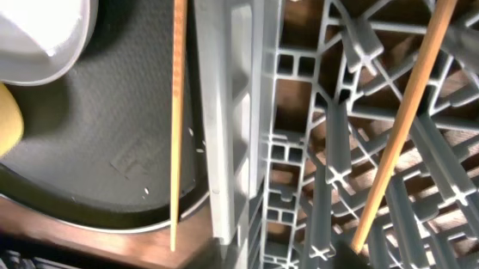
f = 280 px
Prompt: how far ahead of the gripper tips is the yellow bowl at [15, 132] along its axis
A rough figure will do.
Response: 17 cm

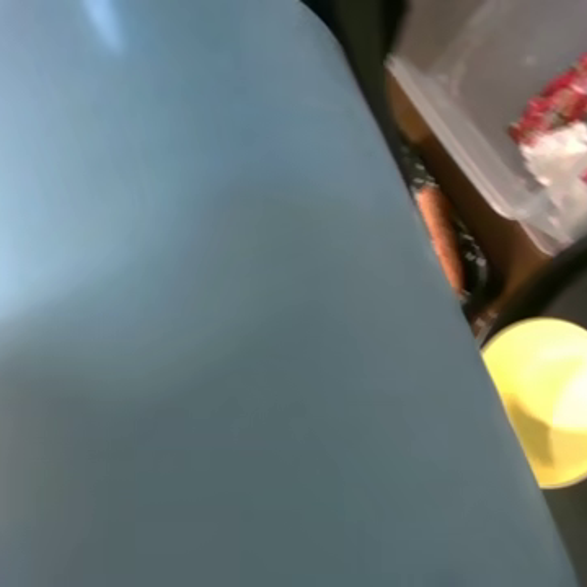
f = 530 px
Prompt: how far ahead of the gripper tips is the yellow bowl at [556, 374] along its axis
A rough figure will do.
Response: 28 cm

